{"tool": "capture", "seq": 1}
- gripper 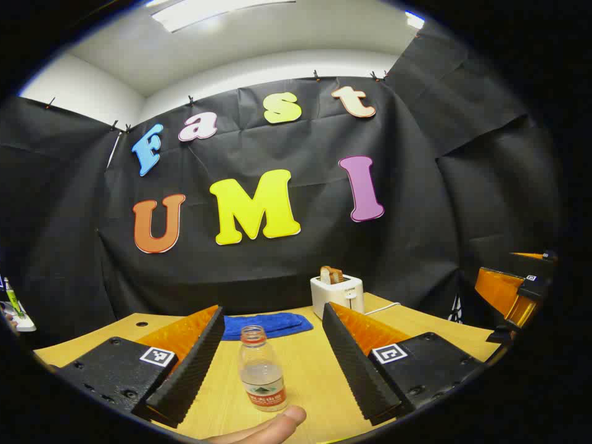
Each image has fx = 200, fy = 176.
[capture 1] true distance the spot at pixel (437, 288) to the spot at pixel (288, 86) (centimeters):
135.5
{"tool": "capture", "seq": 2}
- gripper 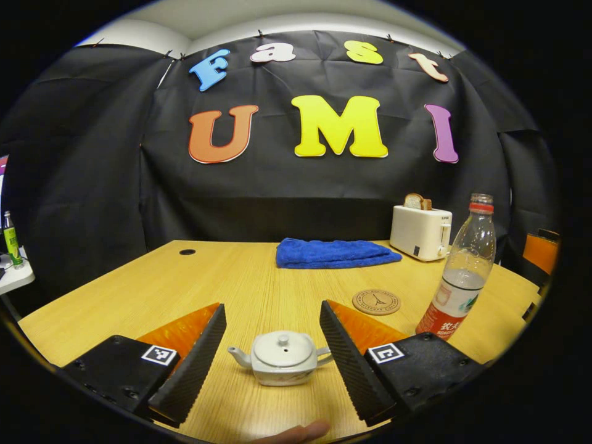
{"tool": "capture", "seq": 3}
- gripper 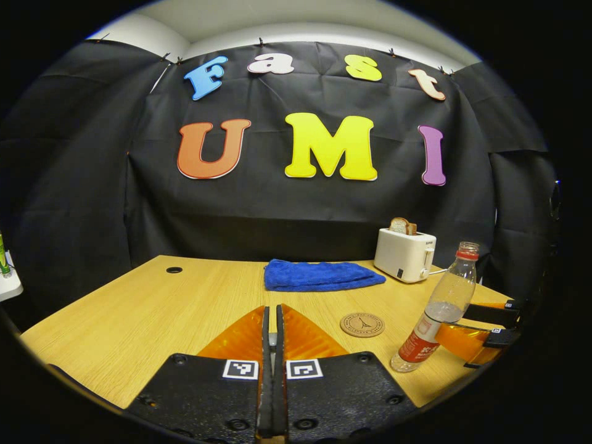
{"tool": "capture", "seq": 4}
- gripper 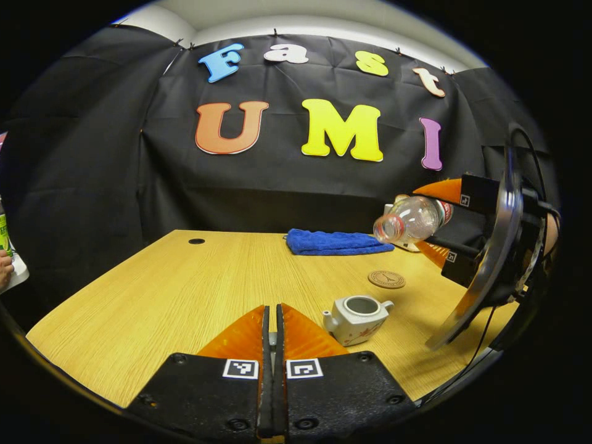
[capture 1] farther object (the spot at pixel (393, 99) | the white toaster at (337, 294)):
spot at pixel (393, 99)
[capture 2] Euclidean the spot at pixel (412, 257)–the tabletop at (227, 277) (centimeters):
51.5
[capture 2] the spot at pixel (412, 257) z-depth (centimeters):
51.0
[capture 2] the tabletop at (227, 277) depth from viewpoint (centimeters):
39.8
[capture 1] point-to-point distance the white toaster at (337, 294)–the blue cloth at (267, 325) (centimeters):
24.2
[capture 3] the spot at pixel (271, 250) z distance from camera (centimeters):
68.8
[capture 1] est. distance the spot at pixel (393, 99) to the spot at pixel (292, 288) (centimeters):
118.6
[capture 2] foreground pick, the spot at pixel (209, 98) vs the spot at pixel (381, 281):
spot at pixel (381, 281)
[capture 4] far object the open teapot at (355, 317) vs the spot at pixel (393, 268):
spot at pixel (393, 268)
